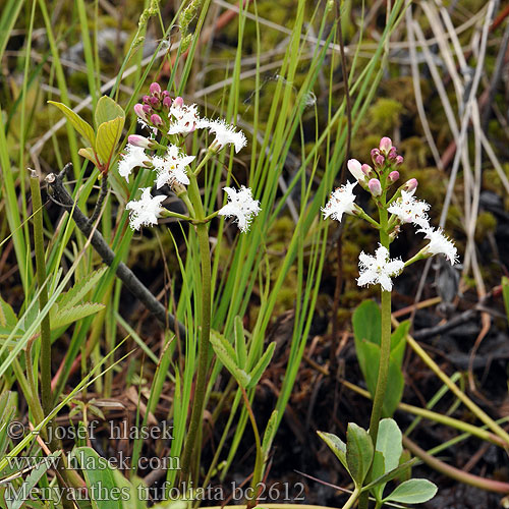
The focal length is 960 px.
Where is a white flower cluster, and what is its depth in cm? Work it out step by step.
Pixel: (397, 212)
Edges: (354, 159), (403, 267)
Size in pixels = sqrt((403 - 354)**2 + (267 - 159)**2) = 119 px
True size ~ 4.8 cm
Depth = focal length * true size / size in pixels = 960 * 4.8 / 119 = 38.7 cm
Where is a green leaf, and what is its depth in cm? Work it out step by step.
Pixel: (365, 331)
Edges: (364, 379), (369, 300)
Size in pixels = sqrt((369 - 364)**2 + (379 - 300)**2) = 79 px
True size ~ 4.2 cm
Depth = focal length * true size / size in pixels = 960 * 4.2 / 79 = 51.0 cm
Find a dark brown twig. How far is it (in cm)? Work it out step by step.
Pixel: (111, 255)
Edges: (48, 175), (180, 336)
Size in pixels = sqrt((180 - 48)**2 + (336 - 175)**2) = 208 px
True size ~ 9.9 cm
Depth = focal length * true size / size in pixels = 960 * 9.9 / 208 = 45.7 cm
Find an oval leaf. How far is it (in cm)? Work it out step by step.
Pixel: (358, 452)
Edges: (354, 422), (360, 485)
Size in pixels = sqrt((360 - 354)**2 + (485 - 422)**2) = 63 px
True size ~ 2.6 cm
Depth = focal length * true size / size in pixels = 960 * 2.6 / 63 = 39.6 cm
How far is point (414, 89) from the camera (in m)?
0.703
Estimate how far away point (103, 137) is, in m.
0.392
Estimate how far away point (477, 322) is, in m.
0.613
